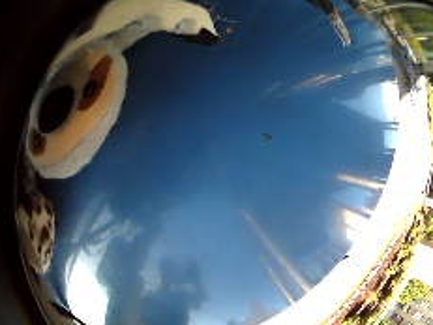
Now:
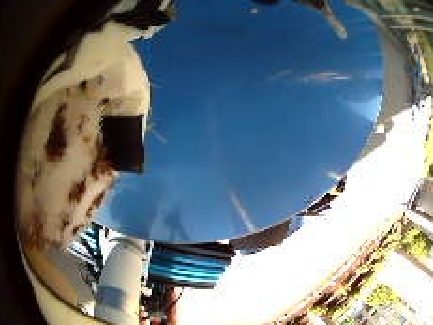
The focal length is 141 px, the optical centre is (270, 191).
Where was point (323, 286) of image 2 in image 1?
[353, 296]
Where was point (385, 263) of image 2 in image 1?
[413, 258]
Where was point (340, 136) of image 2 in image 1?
[361, 167]
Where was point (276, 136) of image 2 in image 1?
[226, 228]
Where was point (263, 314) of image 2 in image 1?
out of view
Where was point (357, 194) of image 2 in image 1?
hidden
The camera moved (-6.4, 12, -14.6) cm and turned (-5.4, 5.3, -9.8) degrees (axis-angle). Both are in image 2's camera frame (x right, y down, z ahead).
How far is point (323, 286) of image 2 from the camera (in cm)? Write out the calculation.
In image 1: (353, 296)
Lens distortion: too large to triangulate
Depth ≈ 343.7 cm
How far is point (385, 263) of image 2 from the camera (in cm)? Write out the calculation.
In image 1: (413, 258)
Lens distortion: too large to triangulate
Depth ≈ 429.2 cm
